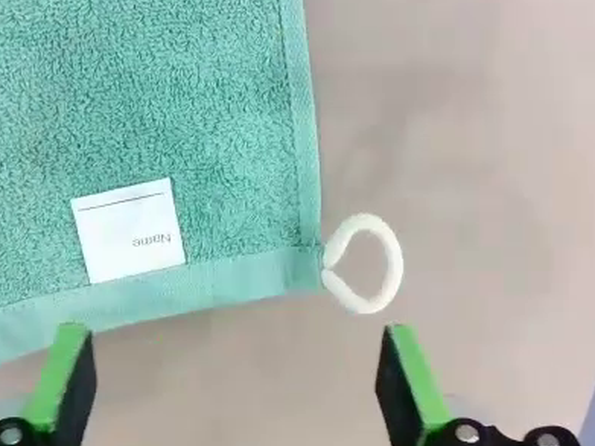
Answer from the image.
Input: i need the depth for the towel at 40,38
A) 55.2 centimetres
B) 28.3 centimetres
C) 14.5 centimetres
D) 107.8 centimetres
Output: C) 14.5 centimetres
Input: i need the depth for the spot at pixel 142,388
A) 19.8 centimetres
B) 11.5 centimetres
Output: A) 19.8 centimetres
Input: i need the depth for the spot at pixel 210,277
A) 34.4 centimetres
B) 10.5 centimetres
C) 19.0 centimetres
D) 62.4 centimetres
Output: C) 19.0 centimetres
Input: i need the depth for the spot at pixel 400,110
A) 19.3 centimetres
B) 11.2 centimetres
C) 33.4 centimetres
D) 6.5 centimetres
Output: A) 19.3 centimetres
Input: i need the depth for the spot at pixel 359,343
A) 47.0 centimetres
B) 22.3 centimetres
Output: B) 22.3 centimetres
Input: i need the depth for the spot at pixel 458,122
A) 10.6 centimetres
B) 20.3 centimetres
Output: B) 20.3 centimetres
